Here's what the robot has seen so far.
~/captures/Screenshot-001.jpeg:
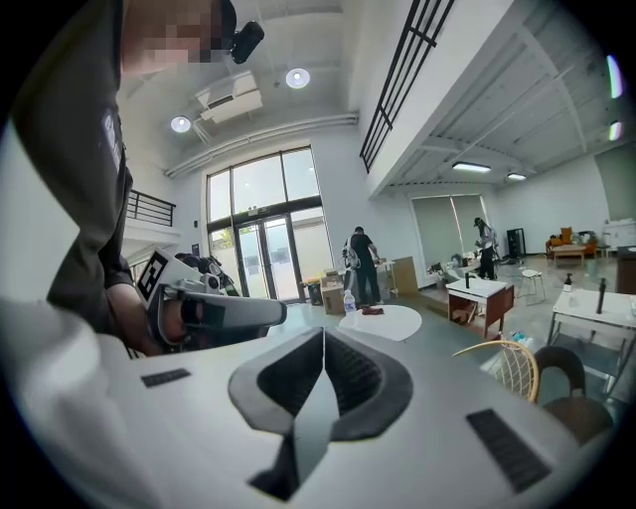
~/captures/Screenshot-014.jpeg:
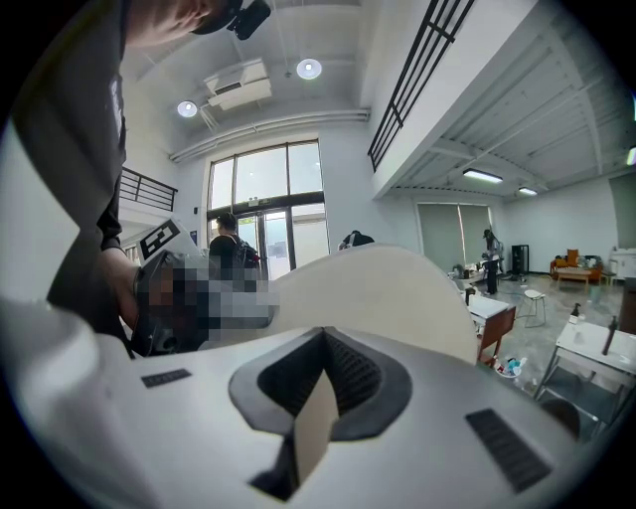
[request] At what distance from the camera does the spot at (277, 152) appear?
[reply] 3.82 m.
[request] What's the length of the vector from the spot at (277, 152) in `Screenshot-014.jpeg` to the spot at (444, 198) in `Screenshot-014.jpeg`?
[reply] 5.14 m.
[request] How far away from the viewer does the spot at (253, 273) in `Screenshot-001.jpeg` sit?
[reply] 3.83 m.
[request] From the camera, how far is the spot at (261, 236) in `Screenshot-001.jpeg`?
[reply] 3.88 m.
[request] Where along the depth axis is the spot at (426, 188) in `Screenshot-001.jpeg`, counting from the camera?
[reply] 3.73 m.
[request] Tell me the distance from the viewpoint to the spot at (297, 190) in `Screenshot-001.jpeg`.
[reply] 3.92 m.
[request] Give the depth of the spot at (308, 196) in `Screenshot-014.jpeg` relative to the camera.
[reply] 3.75 m.
